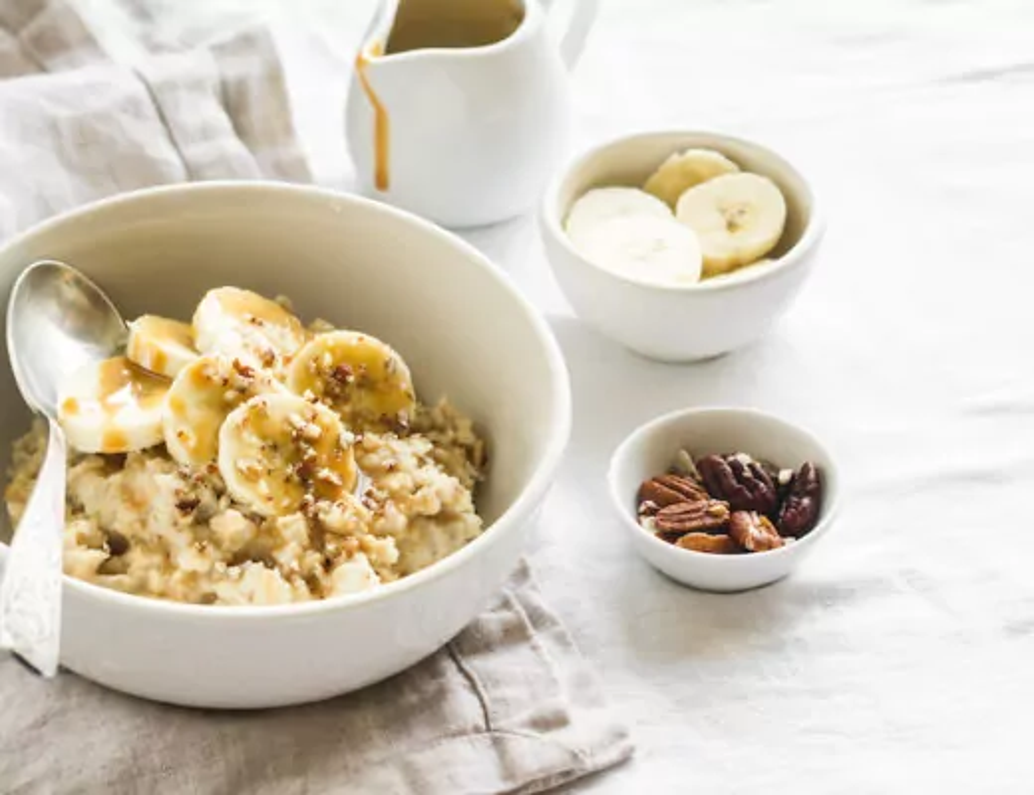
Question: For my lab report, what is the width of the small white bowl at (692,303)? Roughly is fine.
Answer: 0.08 m

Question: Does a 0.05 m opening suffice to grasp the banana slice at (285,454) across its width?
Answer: Yes

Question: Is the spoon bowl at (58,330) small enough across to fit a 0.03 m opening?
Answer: No

